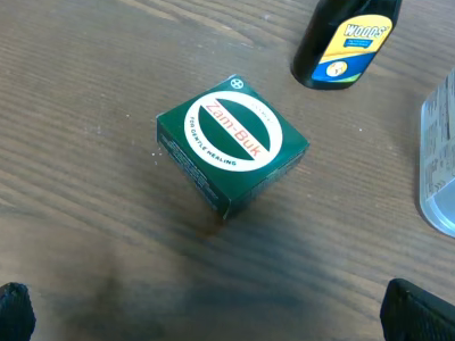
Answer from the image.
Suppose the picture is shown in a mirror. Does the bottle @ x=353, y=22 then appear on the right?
no
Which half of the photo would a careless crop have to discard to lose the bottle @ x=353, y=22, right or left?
right
